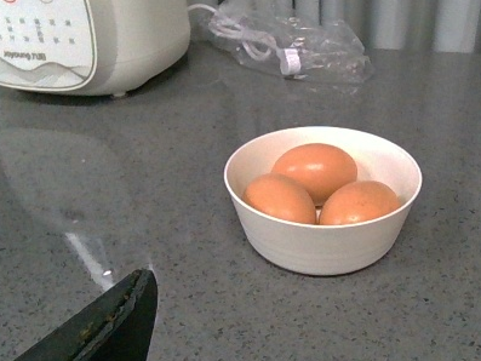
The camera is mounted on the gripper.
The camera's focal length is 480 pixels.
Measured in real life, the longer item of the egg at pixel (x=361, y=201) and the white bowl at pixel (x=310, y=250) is the white bowl.
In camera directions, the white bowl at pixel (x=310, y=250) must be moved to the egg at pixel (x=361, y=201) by 2.8 centimeters right, 2.5 centimeters up and 1.0 centimeters forward.
